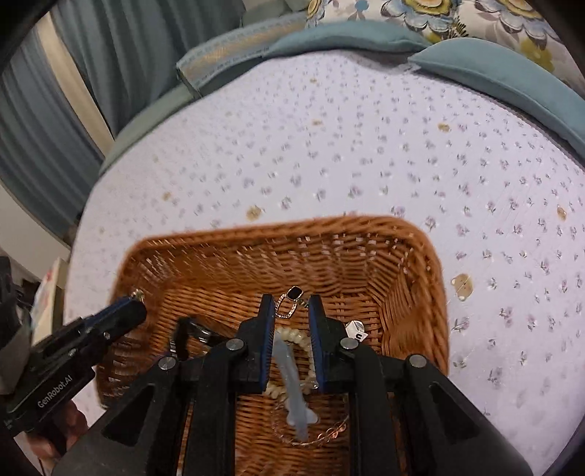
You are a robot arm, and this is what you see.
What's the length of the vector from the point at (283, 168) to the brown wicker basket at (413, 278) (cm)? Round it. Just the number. 22
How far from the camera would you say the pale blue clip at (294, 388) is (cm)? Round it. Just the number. 12
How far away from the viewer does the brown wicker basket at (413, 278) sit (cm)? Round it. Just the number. 12
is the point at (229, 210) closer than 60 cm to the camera Yes
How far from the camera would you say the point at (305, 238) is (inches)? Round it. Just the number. 6
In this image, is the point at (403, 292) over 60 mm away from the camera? Yes
